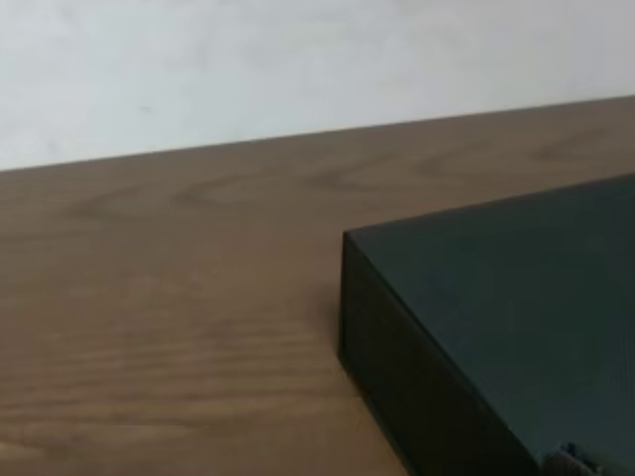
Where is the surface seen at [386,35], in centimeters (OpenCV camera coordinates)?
(5.9, -18.2, 60.4)

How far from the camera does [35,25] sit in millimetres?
513

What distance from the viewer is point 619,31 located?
2.196ft

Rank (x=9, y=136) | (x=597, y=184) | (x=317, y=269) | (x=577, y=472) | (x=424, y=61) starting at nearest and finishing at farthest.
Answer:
(x=577, y=472), (x=597, y=184), (x=317, y=269), (x=9, y=136), (x=424, y=61)

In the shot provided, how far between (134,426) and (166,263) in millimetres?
148

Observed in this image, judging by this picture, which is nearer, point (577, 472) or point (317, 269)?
point (577, 472)

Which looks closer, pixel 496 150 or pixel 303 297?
pixel 303 297

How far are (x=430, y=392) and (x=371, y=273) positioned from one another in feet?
0.19

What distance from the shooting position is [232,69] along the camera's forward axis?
579 millimetres

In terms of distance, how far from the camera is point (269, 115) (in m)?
0.61

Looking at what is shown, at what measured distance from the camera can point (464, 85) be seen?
65.2 cm

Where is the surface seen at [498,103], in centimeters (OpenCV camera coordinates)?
(17.3, -13.1, 67.3)

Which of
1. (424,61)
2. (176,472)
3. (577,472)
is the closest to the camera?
(577,472)

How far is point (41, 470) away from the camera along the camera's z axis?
289 millimetres

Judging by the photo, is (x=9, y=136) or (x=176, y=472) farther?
(x=9, y=136)

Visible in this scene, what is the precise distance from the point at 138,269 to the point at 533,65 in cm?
43.8

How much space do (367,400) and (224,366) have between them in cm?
8.0

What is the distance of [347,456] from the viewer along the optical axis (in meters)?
0.31

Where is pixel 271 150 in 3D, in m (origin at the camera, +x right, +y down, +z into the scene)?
(-0.045, -0.080, 0.601)

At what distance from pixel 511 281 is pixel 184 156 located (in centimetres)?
37.7

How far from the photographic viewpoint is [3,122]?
54.5cm

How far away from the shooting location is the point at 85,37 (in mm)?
529
